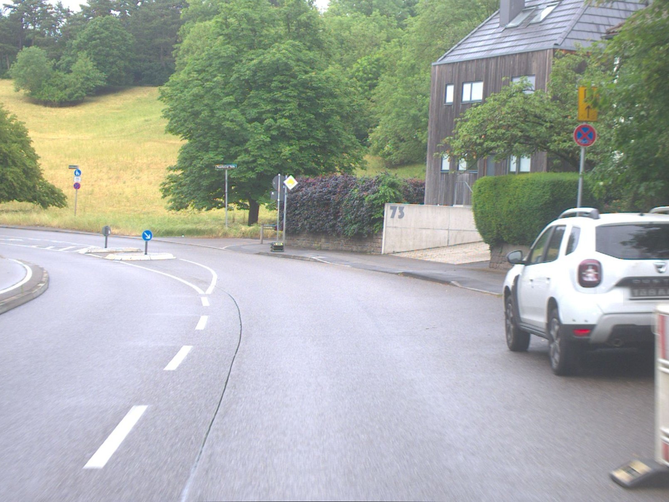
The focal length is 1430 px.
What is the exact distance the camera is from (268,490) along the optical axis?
27.0 feet

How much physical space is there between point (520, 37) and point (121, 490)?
51.0 metres

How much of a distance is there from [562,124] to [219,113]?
4140 cm

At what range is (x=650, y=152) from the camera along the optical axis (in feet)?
80.7

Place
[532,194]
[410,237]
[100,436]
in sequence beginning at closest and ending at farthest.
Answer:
[100,436] → [532,194] → [410,237]

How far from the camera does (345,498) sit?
26.4 ft

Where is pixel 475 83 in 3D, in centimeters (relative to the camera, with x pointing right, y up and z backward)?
(581, 690, -5931)

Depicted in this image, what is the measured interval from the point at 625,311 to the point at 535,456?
4479 millimetres

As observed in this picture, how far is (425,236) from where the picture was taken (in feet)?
170

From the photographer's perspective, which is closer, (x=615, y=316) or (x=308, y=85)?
(x=615, y=316)

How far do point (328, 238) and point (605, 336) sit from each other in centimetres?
4469

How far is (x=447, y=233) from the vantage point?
52.0 metres

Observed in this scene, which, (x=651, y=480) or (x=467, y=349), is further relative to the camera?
(x=467, y=349)

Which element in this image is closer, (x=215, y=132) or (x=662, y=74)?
(x=662, y=74)

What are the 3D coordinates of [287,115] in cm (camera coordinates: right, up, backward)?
(-257, 730, -7771)

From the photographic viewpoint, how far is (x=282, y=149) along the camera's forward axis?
77.1 metres

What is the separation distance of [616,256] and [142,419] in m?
5.26

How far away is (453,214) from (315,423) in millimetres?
41429

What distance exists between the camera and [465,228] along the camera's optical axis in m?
52.2

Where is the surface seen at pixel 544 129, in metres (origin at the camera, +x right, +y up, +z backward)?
(5.63, 3.24, -38.54)

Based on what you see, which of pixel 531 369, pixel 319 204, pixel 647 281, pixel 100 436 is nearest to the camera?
pixel 100 436

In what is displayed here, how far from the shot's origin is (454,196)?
199 ft

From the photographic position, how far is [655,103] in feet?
81.9
